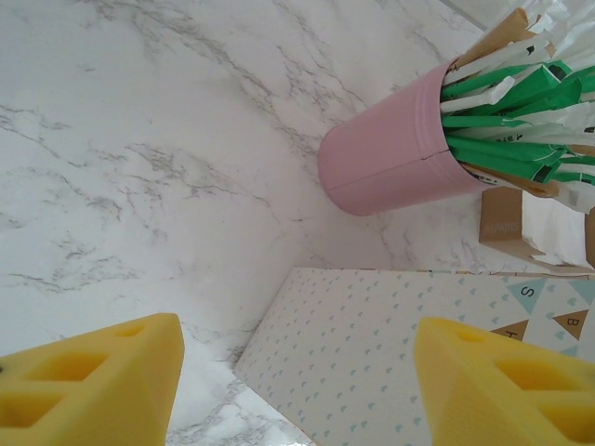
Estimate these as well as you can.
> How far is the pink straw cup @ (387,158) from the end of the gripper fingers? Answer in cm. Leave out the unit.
22.6
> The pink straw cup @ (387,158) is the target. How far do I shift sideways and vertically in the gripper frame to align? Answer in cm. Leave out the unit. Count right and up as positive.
6.9, -2.6
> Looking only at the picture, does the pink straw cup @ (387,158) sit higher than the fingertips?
yes
